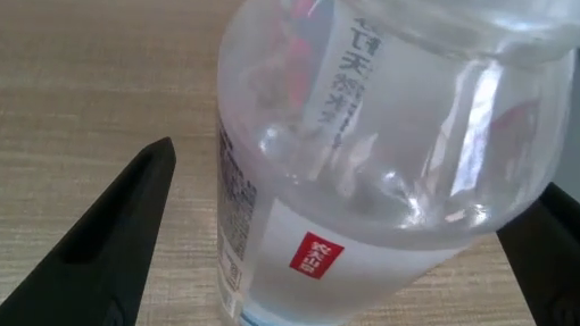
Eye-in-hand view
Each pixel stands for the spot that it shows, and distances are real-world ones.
- need distance the spot at [437, 304] to the spot at [489, 252]
Round it.
- 2 in
- Measure the spot at [166, 276] to the spot at [77, 257], straight line. Round it.
- 4 in
- Is the distance from the camera to the spot at [166, 276] smaller than the distance from the camera to the spot at [77, 257]?
- no
- How far is the spot at [489, 252] from where the picture was taken? Round it.
- 8 in
- Estimate the distance from the camera to the spot at [437, 304]. Round it.
- 8 in
- Verify: the spot at [118, 152] has smaller depth from the camera than the spot at [74, 304].
- no
- How much is the distance from the spot at [118, 152] to the spot at [74, 304]? Round it.
- 6 in
- Give me the depth of the spot at [190, 3]. Round it.
- 11 in
